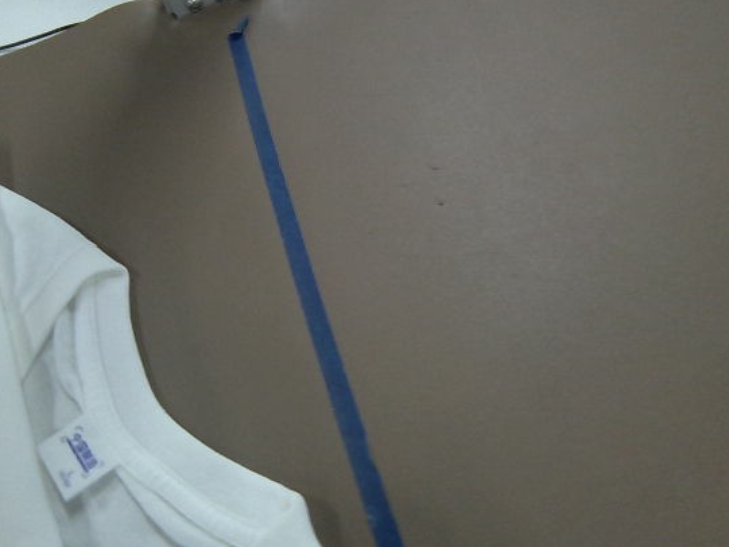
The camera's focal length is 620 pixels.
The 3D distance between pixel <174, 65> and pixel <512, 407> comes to 10.9 inches.
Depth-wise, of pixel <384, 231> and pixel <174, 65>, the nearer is pixel <384, 231>.
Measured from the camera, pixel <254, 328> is 11.2 inches away.
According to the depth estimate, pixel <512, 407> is 10.0 inches from the camera.
